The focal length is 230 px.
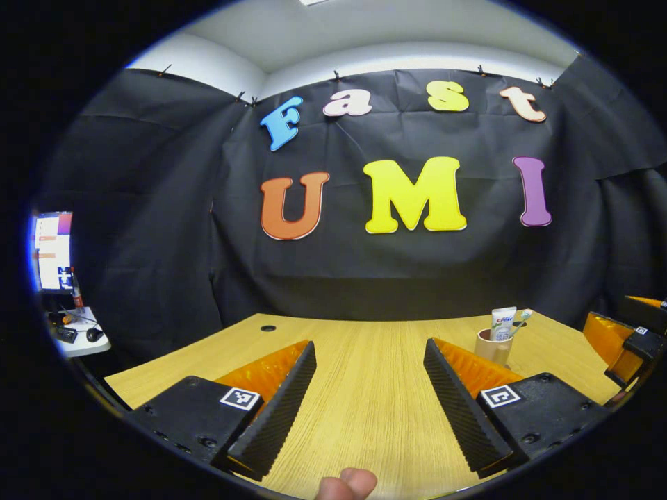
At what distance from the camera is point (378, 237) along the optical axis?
0.668m

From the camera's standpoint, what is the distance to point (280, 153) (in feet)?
2.547

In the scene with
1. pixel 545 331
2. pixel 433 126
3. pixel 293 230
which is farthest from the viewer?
pixel 293 230

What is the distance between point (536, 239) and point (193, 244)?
1.222 m

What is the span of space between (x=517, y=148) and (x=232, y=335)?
3.787ft

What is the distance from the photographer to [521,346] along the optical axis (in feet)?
1.088

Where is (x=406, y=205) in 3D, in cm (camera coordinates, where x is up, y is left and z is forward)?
(15.5, -21.4, 62.8)

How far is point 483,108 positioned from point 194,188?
1094 millimetres

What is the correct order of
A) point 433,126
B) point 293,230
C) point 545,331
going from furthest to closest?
point 293,230
point 433,126
point 545,331

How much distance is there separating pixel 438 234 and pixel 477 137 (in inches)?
15.99

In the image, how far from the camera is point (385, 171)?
64.4 cm

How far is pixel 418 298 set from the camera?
0.636m

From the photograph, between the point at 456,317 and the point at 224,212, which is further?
the point at 224,212

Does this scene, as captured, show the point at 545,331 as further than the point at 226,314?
No

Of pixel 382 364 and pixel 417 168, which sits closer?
pixel 382 364

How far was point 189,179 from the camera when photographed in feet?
2.214

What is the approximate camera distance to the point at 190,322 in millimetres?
696

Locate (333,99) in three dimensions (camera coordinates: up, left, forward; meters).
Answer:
(0.683, 0.035, 0.701)

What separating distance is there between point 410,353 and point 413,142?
2.286 ft

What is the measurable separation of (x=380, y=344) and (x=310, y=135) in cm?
82.7

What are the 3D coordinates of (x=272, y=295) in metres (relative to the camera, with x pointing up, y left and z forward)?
(-0.191, 0.234, 0.804)

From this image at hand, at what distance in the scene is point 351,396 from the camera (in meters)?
0.312

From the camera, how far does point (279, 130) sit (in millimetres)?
788
